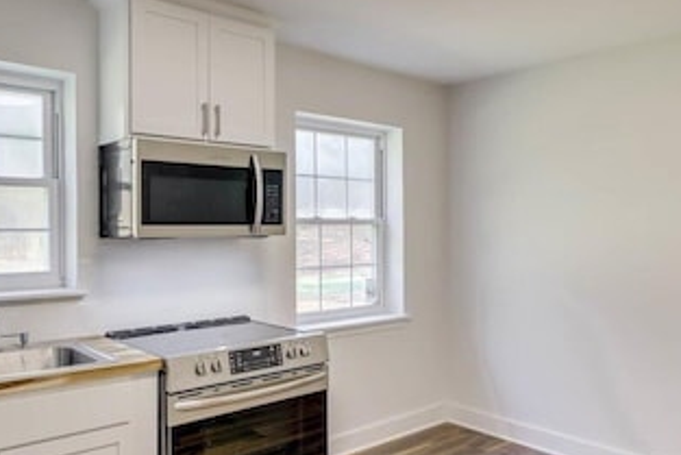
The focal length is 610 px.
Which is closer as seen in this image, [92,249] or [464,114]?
[92,249]

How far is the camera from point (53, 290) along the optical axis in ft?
8.52

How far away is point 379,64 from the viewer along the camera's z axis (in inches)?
152

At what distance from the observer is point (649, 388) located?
3419 mm

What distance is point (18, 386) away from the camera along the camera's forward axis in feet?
6.28

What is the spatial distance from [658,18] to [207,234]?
241 cm

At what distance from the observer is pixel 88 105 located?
2714mm

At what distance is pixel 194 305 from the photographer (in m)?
3.05

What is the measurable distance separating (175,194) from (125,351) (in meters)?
0.69

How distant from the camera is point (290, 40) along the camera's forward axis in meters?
3.38

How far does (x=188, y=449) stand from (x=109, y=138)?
1357mm

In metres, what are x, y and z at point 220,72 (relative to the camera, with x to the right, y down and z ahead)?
(-0.55, -0.70, 2.82)

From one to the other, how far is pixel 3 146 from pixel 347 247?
2.08 meters

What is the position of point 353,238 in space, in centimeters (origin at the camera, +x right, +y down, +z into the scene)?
(8, 8, 402)

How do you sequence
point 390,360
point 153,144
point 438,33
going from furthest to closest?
point 390,360, point 438,33, point 153,144

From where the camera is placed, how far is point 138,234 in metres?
2.50

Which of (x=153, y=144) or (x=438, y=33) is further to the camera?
(x=438, y=33)

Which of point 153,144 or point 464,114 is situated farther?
point 464,114

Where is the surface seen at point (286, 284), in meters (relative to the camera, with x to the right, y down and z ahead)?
(-0.32, 0.33, 3.47)

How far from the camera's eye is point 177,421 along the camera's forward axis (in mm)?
2250

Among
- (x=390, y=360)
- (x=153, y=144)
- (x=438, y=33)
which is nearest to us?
(x=153, y=144)

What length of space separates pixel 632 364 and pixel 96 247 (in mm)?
2923

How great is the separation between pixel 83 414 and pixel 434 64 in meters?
2.83
